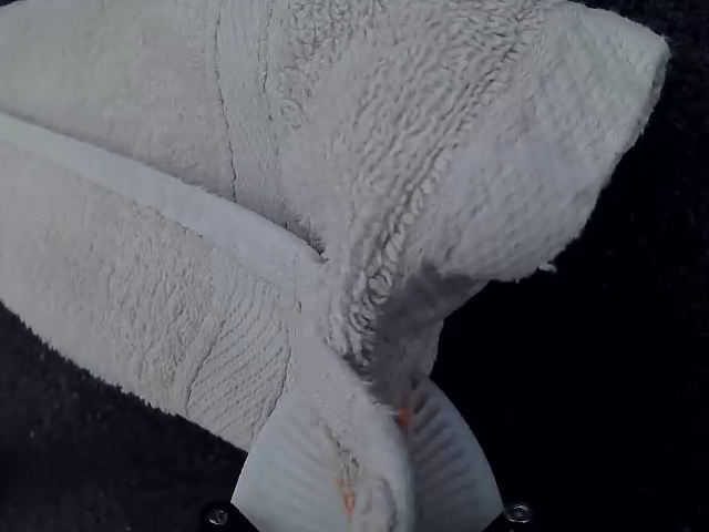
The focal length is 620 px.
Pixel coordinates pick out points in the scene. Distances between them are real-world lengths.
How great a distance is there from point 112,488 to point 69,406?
33 mm

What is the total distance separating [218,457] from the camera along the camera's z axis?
150mm

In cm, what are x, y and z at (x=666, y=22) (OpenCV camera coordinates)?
(5.4, -4.6, 8.7)

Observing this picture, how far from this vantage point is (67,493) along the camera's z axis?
199 mm

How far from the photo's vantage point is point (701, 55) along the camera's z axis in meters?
0.084

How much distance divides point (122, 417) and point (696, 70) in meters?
0.176

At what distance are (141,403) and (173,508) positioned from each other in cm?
3.3

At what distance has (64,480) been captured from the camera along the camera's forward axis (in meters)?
0.198

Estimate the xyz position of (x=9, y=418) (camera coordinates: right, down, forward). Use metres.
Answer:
(-0.157, 0.063, 0.221)

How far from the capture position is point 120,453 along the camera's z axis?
174 millimetres

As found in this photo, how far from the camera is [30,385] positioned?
0.204 meters

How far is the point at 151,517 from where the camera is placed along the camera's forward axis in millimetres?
170

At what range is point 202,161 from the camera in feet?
0.444

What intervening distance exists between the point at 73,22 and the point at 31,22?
2.9cm

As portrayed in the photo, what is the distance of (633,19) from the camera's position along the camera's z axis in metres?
0.090

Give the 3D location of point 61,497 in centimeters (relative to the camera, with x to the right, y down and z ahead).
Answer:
(-12.2, 8.9, 20.3)

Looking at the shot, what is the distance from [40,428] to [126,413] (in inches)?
2.72
